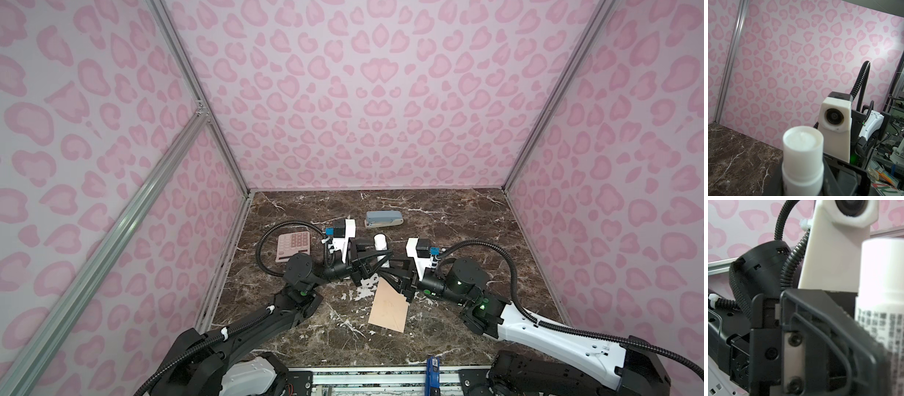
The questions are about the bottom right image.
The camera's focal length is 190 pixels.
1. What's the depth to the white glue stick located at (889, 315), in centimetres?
~5.6 centimetres.
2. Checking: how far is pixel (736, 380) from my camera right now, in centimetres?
~26.0 centimetres.
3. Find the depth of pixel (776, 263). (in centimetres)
~20.0 centimetres.
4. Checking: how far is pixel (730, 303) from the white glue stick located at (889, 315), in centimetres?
~26.0 centimetres.
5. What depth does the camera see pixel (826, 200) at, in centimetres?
~11.6 centimetres.
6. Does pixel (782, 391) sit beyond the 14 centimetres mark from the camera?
No.
